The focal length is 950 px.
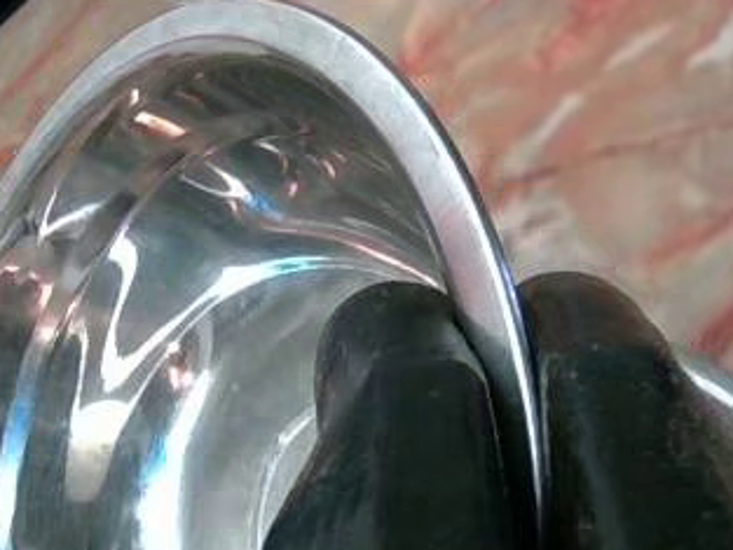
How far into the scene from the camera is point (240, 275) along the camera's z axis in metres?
0.166

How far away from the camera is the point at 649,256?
0.258 meters

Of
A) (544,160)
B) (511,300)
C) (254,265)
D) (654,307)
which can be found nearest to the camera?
(511,300)

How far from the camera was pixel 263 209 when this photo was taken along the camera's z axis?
6.17 inches

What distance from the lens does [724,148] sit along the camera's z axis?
0.881 feet

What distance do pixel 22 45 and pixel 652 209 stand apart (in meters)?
0.619

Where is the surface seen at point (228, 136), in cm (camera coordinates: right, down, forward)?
(-2.2, -2.2, 15.0)

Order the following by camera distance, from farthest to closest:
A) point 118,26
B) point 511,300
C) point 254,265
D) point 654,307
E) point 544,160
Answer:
point 118,26
point 544,160
point 654,307
point 254,265
point 511,300

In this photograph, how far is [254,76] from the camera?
129 mm

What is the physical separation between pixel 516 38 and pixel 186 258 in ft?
0.752

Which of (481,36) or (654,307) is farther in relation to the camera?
(481,36)

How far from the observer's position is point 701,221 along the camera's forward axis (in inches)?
10.10

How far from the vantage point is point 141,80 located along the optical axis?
0.471 feet

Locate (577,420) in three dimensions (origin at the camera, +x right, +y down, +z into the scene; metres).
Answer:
(0.015, 0.011, 0.068)

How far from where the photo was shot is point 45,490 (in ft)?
0.601

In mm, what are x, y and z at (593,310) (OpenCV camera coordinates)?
(20, 3, 83)

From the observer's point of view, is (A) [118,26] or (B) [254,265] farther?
(A) [118,26]

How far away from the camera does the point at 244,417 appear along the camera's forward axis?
16.7 centimetres

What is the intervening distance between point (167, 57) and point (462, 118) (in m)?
0.223

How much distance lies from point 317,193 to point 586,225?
151 millimetres

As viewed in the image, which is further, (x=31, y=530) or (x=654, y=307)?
(x=654, y=307)

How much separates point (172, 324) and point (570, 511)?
122 mm

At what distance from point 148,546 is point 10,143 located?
1.637ft
